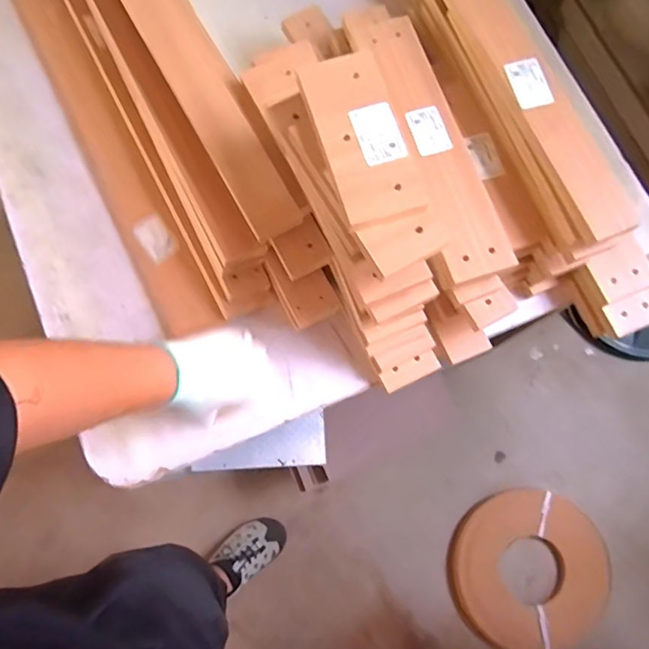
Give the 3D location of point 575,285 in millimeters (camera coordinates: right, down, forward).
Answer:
(330, -50, 688)

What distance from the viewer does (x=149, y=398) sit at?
471 mm

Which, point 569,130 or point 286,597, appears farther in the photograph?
point 286,597

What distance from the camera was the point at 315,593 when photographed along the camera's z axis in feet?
4.092

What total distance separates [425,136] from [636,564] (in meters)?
1.348

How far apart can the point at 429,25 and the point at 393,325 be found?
40.6cm

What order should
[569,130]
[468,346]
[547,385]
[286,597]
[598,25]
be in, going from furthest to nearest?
[598,25] → [547,385] → [286,597] → [468,346] → [569,130]

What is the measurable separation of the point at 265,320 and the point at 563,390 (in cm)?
103.7

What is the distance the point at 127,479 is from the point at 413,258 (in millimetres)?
439

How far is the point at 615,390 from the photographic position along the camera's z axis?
1.396 meters

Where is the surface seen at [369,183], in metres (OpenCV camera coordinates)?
(0.043, -0.133, 0.494)

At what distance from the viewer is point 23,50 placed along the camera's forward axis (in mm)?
763

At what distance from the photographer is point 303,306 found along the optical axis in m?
0.645

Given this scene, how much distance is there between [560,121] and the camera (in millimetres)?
600

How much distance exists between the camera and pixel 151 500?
4.068ft

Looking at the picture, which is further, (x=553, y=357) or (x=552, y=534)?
(x=553, y=357)

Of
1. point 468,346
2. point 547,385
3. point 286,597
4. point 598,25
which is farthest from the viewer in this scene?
point 598,25

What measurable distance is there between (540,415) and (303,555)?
0.731 meters

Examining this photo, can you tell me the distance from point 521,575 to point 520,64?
1175mm

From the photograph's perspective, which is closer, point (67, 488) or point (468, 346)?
point (468, 346)

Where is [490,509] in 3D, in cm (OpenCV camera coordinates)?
(43.5, 48.8, 132.8)

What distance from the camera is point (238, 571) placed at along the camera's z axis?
1.170 meters

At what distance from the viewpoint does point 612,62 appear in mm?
1611
